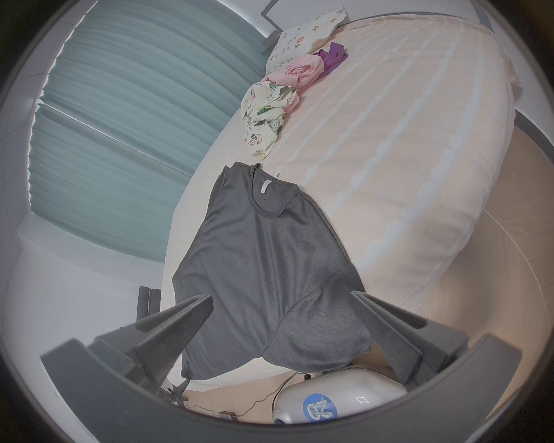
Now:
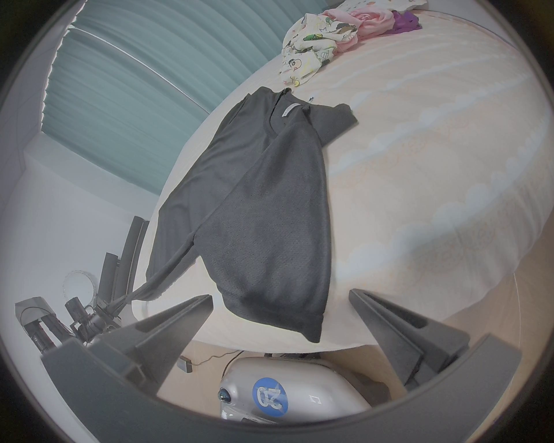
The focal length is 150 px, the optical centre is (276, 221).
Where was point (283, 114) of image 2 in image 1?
[261, 191]
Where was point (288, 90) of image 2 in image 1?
[258, 165]
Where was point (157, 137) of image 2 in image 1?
[146, 207]
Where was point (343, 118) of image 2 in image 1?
[302, 196]
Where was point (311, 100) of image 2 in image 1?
[278, 176]
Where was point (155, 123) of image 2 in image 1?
[142, 195]
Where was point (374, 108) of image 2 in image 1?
[321, 178]
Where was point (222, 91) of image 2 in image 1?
[196, 154]
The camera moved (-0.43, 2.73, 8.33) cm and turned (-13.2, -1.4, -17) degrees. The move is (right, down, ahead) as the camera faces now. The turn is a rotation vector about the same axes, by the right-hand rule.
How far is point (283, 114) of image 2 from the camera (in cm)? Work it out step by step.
Match in image 1: (261, 191)
Lens distortion: too large to triangulate
Estimated depth ≈ 19.5 cm
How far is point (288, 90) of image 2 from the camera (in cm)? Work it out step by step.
Match in image 1: (258, 165)
Lens distortion: too large to triangulate
Estimated depth ≈ 22.1 cm
